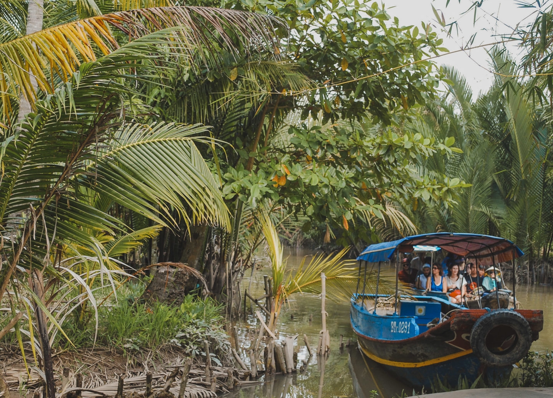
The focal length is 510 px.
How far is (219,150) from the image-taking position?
870 centimetres

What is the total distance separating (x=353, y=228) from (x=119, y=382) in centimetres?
505

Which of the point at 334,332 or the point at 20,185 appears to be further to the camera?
the point at 334,332

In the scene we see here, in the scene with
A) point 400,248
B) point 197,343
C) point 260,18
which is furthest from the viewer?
point 400,248

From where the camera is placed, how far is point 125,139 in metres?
3.61

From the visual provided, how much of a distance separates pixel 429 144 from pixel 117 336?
5109 millimetres

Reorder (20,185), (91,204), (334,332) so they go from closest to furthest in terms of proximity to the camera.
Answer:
(20,185), (91,204), (334,332)

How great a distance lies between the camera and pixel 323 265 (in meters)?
8.02

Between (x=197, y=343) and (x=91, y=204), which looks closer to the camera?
(x=91, y=204)

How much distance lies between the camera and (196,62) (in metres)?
7.74

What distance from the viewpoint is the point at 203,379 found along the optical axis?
5.90 meters

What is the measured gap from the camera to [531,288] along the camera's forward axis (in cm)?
1892

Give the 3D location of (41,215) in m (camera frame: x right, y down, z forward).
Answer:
(-1.49, 0.11, 3.26)

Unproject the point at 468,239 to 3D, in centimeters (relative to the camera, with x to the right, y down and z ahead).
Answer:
(301, 64, 805)

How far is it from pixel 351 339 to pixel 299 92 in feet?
18.5

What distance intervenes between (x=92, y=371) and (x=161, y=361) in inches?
33.8

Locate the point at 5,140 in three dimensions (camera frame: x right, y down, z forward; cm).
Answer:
(-151, -32, 285)

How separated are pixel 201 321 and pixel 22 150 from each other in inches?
164

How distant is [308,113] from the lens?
824 centimetres

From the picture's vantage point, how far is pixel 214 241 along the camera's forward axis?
32.1 feet

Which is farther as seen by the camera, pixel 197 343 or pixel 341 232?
pixel 341 232

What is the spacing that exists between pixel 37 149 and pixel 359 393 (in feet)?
18.6

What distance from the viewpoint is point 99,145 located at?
3416mm
